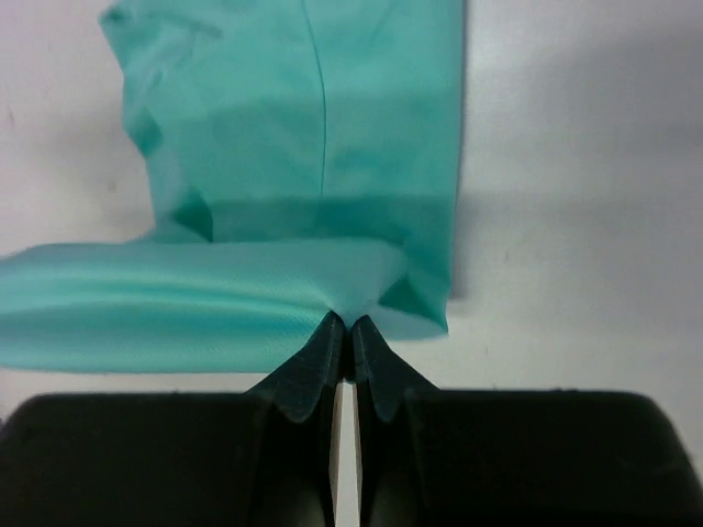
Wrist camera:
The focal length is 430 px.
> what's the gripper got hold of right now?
it's pinching a fold of teal fabric between its fingertips.
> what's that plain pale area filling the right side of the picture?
it looks like a bare whitish flat surface, maybe a tabletop.
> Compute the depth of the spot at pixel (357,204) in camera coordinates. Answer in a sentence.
The spot at pixel (357,204) lies at roughly 27.2 centimeters from the camera.
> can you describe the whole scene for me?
a piece of teal cloth, probably a garment, is lying on a plain whitish surface, with a thin seam or crease running down its upper part. a black two-fingered gripper comes in from the bottom and pinches a fold of it, with part of the cloth stretching off to the left. the right side of the surface is empty apart from some soft shadows.
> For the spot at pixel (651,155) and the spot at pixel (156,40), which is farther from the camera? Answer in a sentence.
Of the pair the spot at pixel (651,155) and the spot at pixel (156,40), the one farther out is the spot at pixel (156,40).
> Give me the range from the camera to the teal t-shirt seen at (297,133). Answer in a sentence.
Looking through the camera, the teal t-shirt seen at (297,133) is about 27.2 centimeters away.
